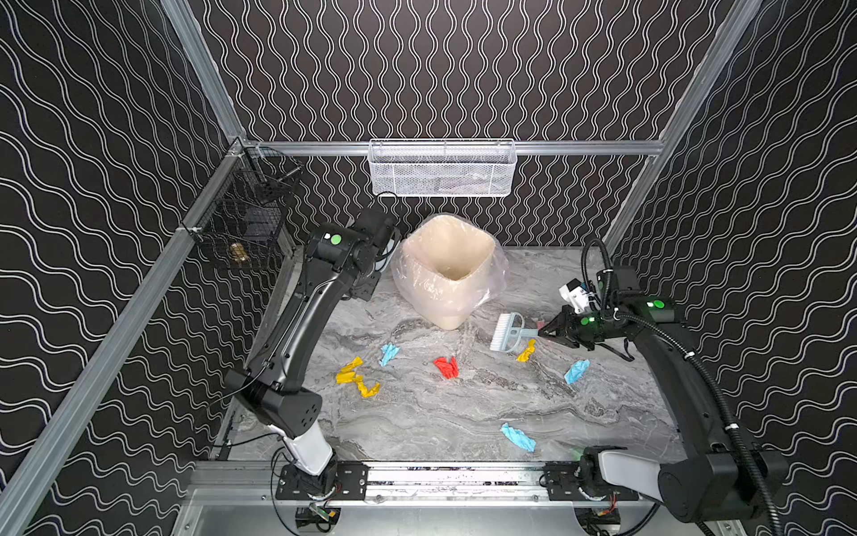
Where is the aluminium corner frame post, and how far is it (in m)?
(204, 60), 0.769 m
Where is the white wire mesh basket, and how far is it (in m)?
(460, 168), 1.041 m
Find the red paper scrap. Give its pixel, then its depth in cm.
(449, 368), 91.3 cm
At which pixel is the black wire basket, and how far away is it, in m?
(240, 219), 0.945 m
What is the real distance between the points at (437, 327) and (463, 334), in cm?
8.3
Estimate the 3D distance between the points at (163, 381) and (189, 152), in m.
0.509
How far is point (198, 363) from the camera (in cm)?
79.9
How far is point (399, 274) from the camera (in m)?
0.881
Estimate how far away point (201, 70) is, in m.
0.782
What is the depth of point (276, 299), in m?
1.126
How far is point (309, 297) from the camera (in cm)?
45.5
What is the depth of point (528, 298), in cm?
108.9
